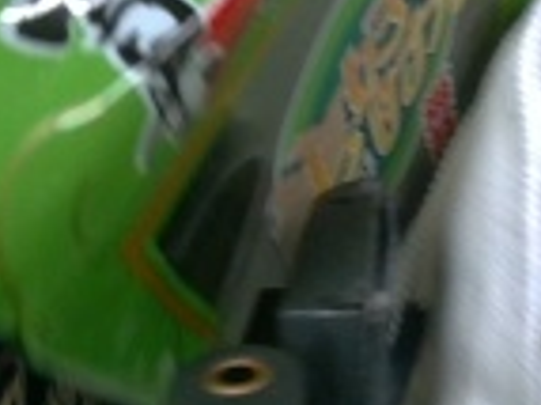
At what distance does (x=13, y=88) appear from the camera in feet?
0.259

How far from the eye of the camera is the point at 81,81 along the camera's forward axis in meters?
0.081

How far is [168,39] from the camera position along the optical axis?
8.4 centimetres

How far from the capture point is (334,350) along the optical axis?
0.075 metres

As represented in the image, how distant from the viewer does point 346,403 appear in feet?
0.247

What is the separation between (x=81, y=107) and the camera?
0.080m

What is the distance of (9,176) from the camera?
7.7 centimetres
